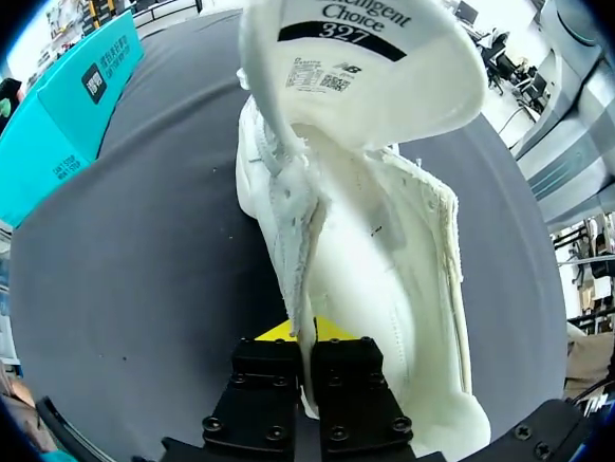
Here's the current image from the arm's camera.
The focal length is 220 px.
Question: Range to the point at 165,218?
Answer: 7 inches.

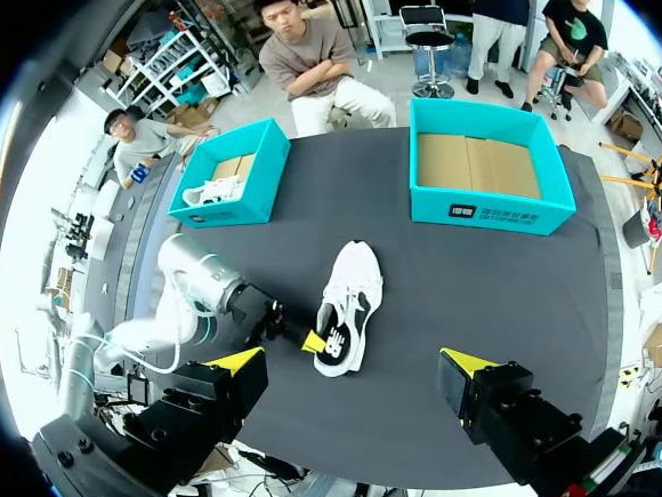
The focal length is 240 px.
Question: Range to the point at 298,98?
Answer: 48 inches.

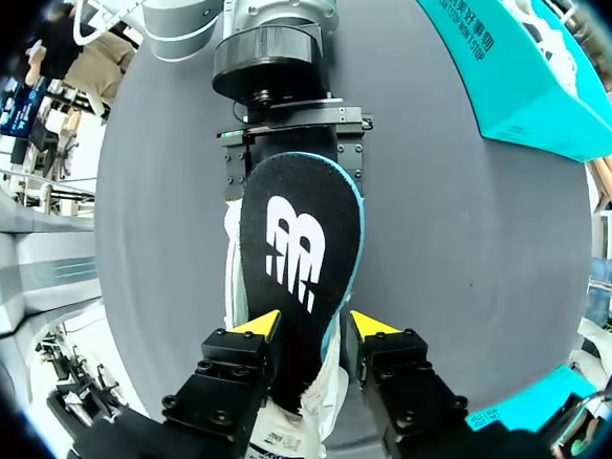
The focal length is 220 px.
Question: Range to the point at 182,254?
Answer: 10 inches.

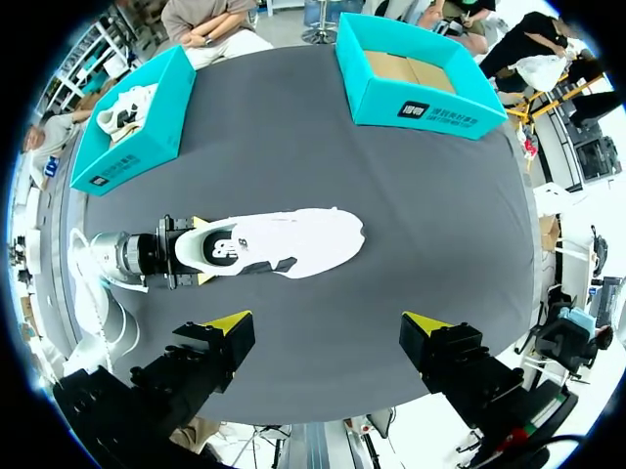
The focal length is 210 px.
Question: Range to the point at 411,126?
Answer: 15 inches.

